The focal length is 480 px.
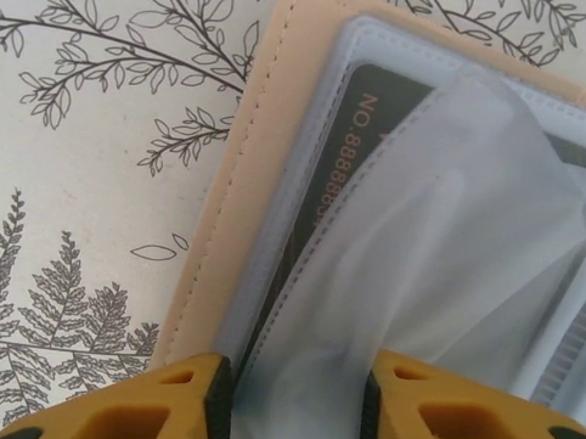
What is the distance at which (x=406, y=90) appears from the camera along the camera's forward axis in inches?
3.40

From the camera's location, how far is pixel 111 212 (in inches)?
3.90

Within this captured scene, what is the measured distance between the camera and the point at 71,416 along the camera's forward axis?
0.222 feet

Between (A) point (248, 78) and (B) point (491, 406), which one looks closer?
(B) point (491, 406)

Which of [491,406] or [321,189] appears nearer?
[491,406]

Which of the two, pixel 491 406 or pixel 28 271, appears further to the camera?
pixel 28 271

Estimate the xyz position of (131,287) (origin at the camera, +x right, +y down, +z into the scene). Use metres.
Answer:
(-0.034, 0.014, 0.103)

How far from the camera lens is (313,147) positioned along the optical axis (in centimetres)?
9.2

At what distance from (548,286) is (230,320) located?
0.209ft

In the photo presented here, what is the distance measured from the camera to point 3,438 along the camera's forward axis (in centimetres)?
6.3

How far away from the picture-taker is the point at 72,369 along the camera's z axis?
0.107 m

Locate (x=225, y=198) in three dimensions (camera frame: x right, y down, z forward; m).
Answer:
(-0.013, -0.004, 0.095)

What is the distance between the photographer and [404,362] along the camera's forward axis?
0.277 ft

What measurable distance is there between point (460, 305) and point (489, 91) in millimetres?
40

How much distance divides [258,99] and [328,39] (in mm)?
17

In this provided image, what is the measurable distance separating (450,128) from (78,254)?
7.9cm

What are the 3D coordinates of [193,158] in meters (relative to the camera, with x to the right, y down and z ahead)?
(-0.020, -0.012, 0.096)

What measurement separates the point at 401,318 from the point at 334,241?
0.064 feet

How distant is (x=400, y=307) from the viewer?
9.0 centimetres

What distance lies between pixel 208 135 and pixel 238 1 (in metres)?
0.026

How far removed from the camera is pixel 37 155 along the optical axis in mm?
97
